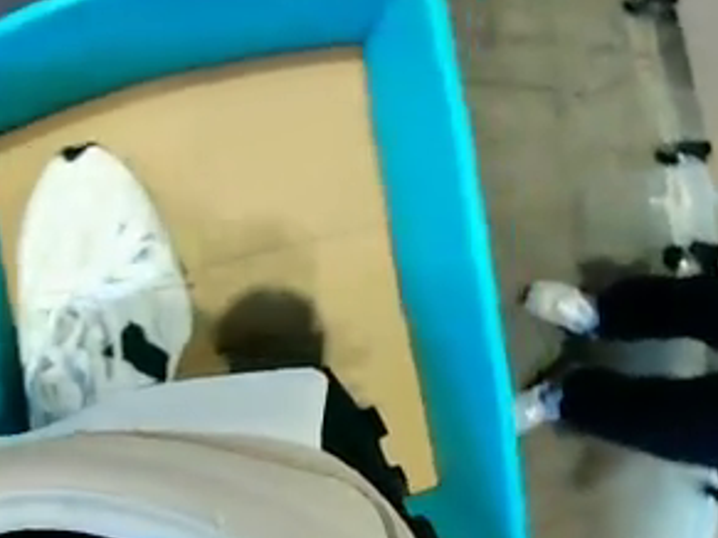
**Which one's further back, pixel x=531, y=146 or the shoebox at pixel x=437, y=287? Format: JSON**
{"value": "pixel x=531, y=146"}

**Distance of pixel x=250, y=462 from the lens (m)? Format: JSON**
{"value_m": 0.088}

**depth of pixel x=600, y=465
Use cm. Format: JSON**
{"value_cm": 134.0}

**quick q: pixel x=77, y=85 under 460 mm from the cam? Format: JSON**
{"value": true}

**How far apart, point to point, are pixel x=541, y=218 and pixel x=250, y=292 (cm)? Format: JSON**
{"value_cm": 105.9}

